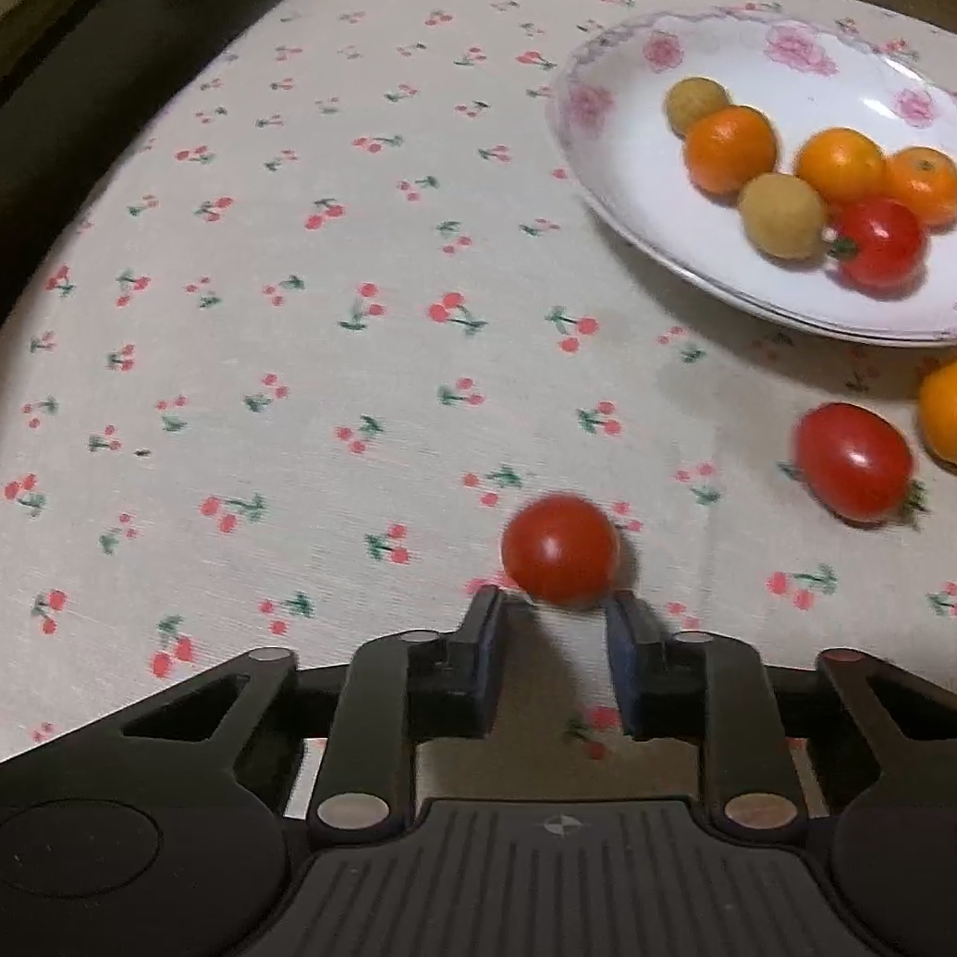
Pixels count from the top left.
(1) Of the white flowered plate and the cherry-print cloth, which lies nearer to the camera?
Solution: The cherry-print cloth is nearer the lens.
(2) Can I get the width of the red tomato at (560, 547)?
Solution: 2.7 centimeters or so.
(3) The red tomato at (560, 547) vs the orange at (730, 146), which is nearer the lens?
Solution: The red tomato sits closer.
